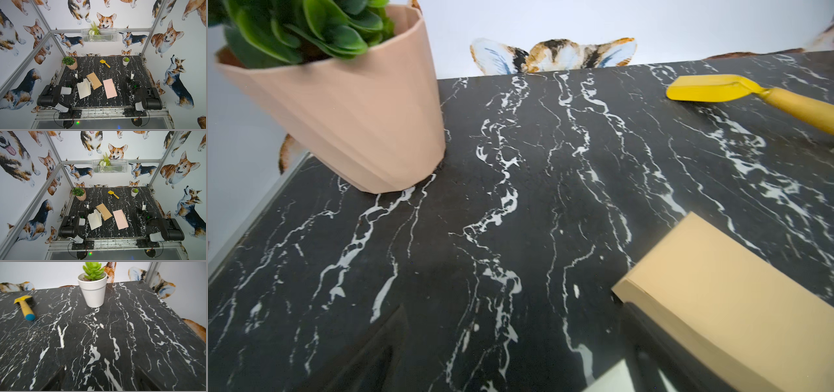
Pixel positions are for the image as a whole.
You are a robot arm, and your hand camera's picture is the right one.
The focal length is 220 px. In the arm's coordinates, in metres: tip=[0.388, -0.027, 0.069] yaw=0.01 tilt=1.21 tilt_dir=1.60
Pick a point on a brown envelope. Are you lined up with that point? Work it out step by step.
Brown envelope: pixel (715, 305)
Spot straight below the gripper: (517, 343)
Gap right in the image ~ 0.132 m
Gap up in the image ~ 0.020 m
Image right, in the arm's axes = (cos(yaw), sin(yaw)) = (cos(0.01), sin(0.01)) = (1.000, 0.010)
Image up, in the arm's axes = (-sin(yaw), cos(yaw)) = (-0.010, 1.000)
Move = gap right * image right + gap up * image up = 0.132 * (1.000, 0.010) + 0.020 * (-0.010, 1.000) = (0.132, 0.021) m
Target = tip + move = (0.388, -0.027) + (0.132, 0.021) = (0.520, -0.006) m
Distance to move = sqrt(0.132**2 + 0.021**2) = 0.134 m
Lined up (within 0.02 m)? 0.134 >= 0.02, so no
